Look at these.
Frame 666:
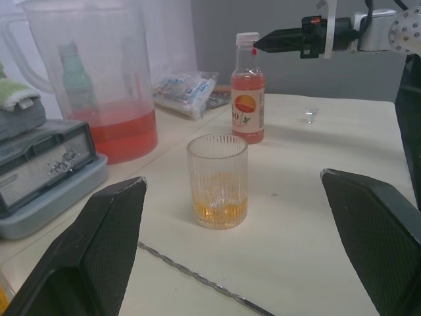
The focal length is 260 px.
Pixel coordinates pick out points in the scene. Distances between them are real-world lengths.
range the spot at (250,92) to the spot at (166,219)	267 millimeters
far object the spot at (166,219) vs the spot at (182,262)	the spot at (166,219)
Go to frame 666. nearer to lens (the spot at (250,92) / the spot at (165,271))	the spot at (165,271)
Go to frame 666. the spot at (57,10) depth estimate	346 millimeters
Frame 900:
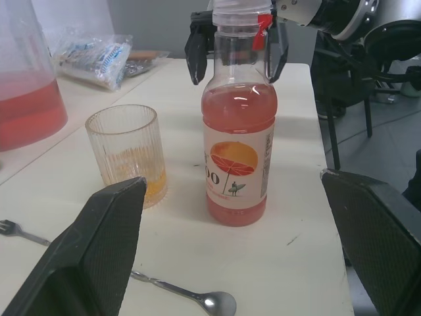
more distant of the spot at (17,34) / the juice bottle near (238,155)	the spot at (17,34)
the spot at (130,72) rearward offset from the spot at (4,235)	376 millimeters
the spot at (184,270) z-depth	217 millimeters
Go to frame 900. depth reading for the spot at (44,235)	253 millimeters
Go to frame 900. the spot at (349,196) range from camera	81 millimeters
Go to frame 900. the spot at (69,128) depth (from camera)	443 millimeters
